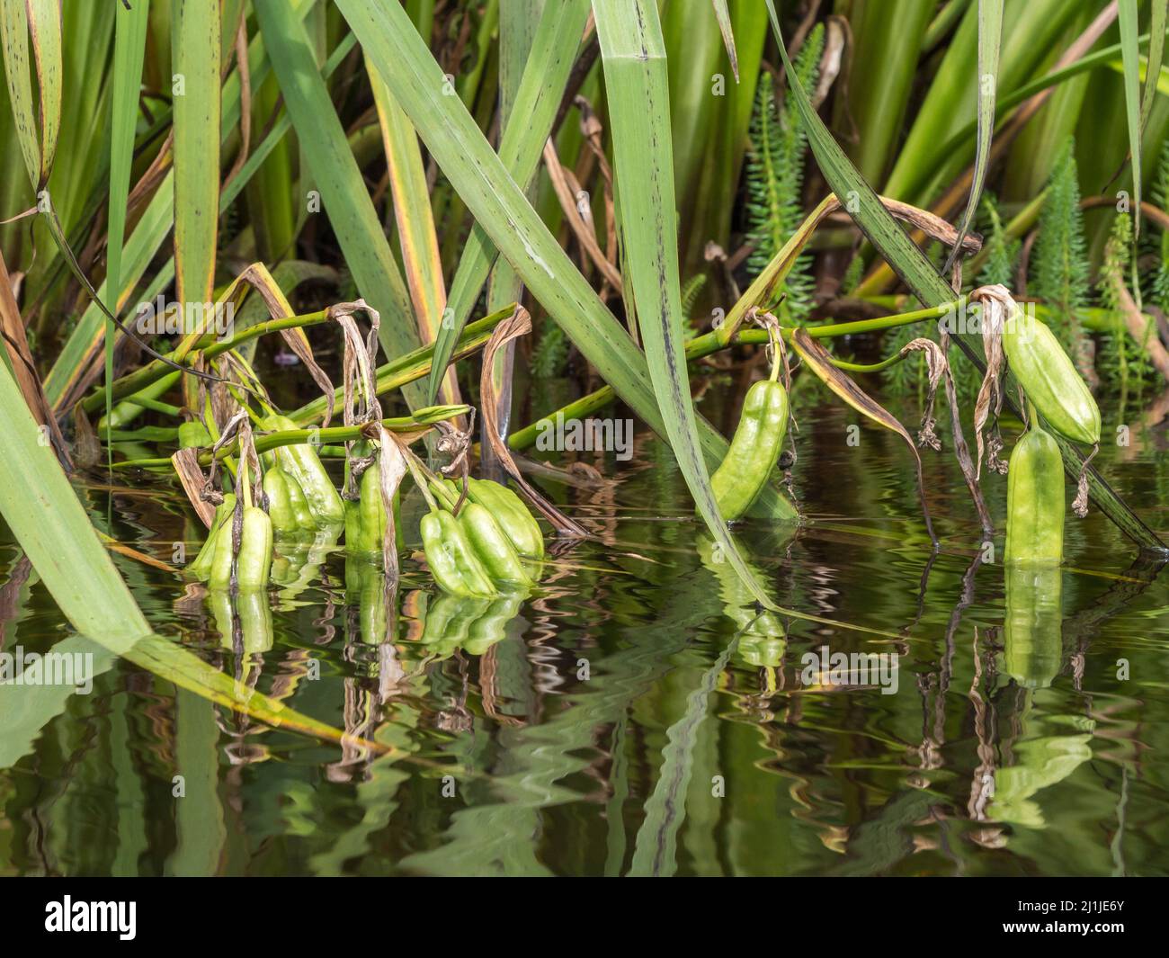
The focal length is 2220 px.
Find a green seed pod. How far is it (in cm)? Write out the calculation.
Position in the image: (1035, 501)
Edge pixels: (1033, 563), (1036, 425)
Size in pixels = sqrt((1036 - 1033)**2 + (563 - 425)**2) = 138 px
Actual size ~ 5.1 cm
Distance from the camera = focal length * actual size / size in pixels = 2220 * 5.1 / 138 = 82.0 cm
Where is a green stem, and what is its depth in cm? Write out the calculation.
Position in the image: (718, 345)
Edge pixels: (507, 440), (959, 299)
Size in pixels = sqrt((959 - 507)**2 + (440 - 299)**2) = 473 px
Actual size ~ 18.4 cm
Distance from the camera = focal length * actual size / size in pixels = 2220 * 18.4 / 473 = 86.4 cm
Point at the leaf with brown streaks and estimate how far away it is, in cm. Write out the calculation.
Position in the image: (860, 404)
Edge pixels: (798, 329), (936, 544)
Size in pixels = sqrt((936 - 798)**2 + (544 - 329)**2) = 255 px
Actual size ~ 9.7 cm
Distance from the camera = focal length * actual size / size in pixels = 2220 * 9.7 / 255 = 84.4 cm
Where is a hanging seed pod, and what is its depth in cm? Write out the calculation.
Position in the image: (753, 443)
Edge pixels: (727, 520), (776, 327)
Size in pixels = sqrt((776 - 727)**2 + (520 - 327)**2) = 199 px
Actual size ~ 7.6 cm
Distance from the camera = focal length * actual size / size in pixels = 2220 * 7.6 / 199 = 84.8 cm
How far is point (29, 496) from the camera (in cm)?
69.2
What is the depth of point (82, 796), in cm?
62.1
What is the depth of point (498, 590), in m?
0.809
